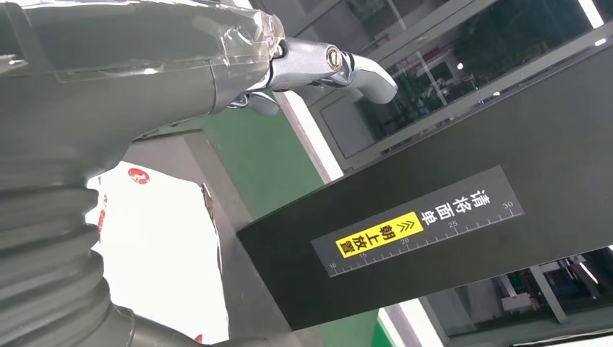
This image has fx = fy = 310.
<question>How much distance separates the camera from the point at 562,186? Roughly is fine.</question>
<answer>250 millimeters</answer>
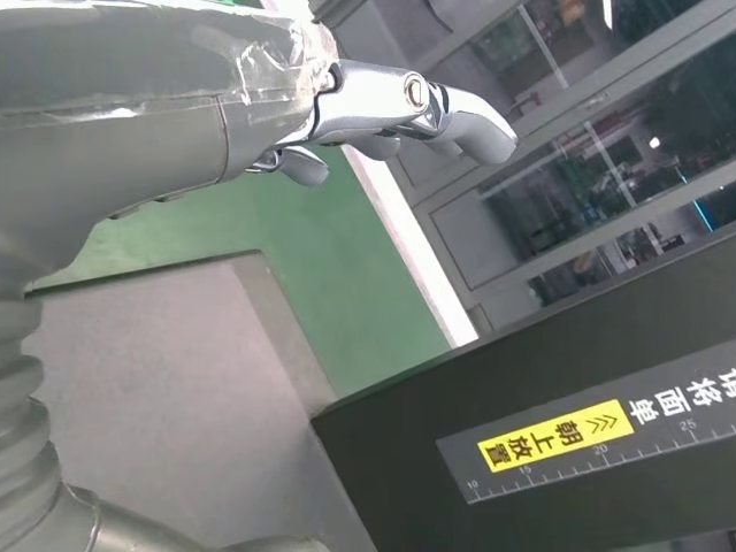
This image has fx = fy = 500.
<question>How much distance separates the camera from the point at 679,384? Roughly is fine.</question>
<answer>262 millimeters</answer>
